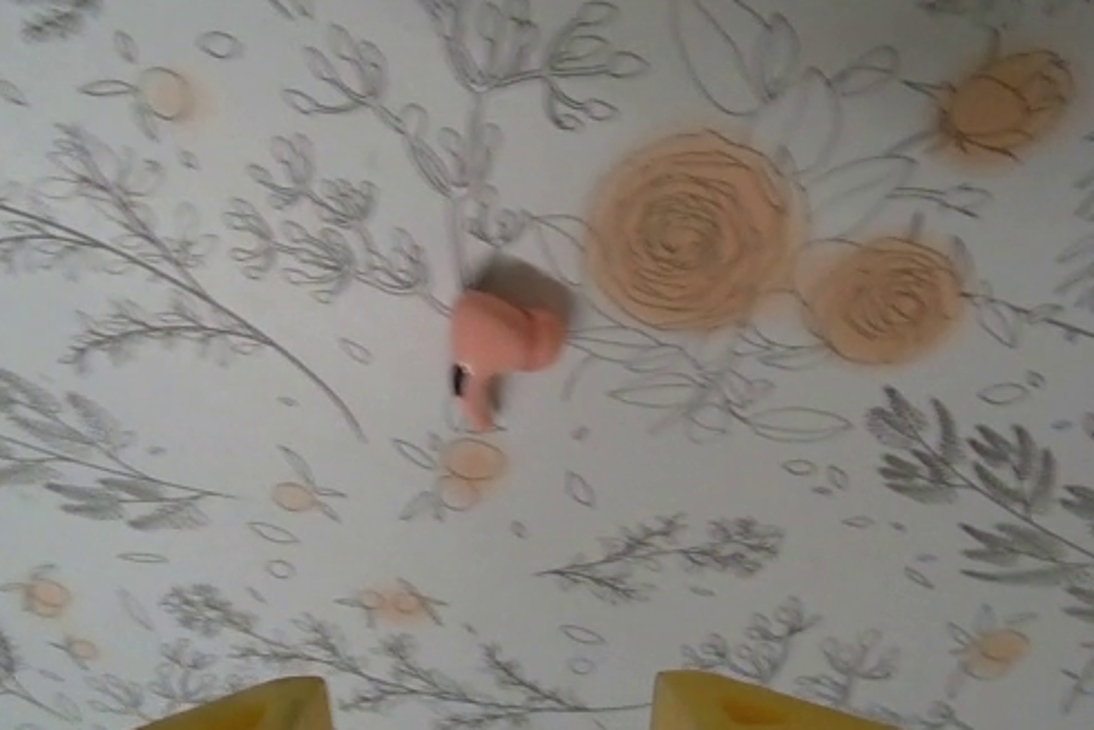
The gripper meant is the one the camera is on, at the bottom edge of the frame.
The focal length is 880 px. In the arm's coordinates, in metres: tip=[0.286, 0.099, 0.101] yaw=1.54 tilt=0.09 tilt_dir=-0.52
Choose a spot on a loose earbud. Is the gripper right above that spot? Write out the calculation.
Loose earbud: at (505, 331)
Spot straight below the gripper: (503, 359)
Offset right in the image ≈ 0.001 m
Offset up in the image ≈ 0.005 m
Image right, in the arm's axes = (cos(yaw), sin(yaw)) = (cos(1.54), sin(1.54)) = (0.031, 1.000)
Image up, in the arm's axes = (-sin(yaw), cos(yaw)) = (-1.000, 0.031)
Move = offset right * image right + offset up * image up = 0.001 * (0.031, 1.000) + 0.005 * (-1.000, 0.031) = (-0.005, 0.001) m
Goal = tip + move = (0.286, 0.099) + (-0.005, 0.001) = (0.281, 0.100) m
Length of the move = sqrt((-0.005)^2 + 0.001^2) = 0.005 m
Lined up (within 0.02 m)? 0.005 < 0.02, so yes
